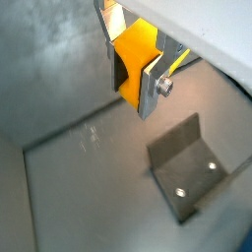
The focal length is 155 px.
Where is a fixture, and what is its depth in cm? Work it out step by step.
Location: (184, 163)
Endpoints: (157, 184), (214, 155)
Span in pixels = √((214 − 157)² + (184 − 155)²) = 64 px
Physical span ≈ 12.2 cm
Distance = focal length × physical span / span in pixels = 155 × 12.2 / 64 = 29.5 cm
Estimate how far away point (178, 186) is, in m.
0.267
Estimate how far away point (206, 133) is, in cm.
32.3
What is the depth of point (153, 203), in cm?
26.1
